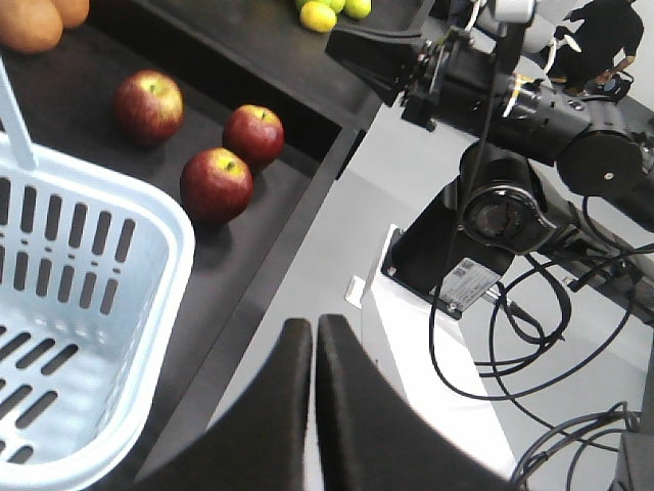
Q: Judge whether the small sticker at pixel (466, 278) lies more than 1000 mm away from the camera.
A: No
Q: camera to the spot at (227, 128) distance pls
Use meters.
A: Approx. 0.621 m
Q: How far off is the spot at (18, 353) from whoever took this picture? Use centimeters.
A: Approx. 40.2 cm
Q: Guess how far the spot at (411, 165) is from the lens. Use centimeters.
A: Approx. 248.5 cm
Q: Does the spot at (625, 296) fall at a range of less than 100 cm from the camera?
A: Yes
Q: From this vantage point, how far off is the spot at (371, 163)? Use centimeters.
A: Approx. 236.3 cm
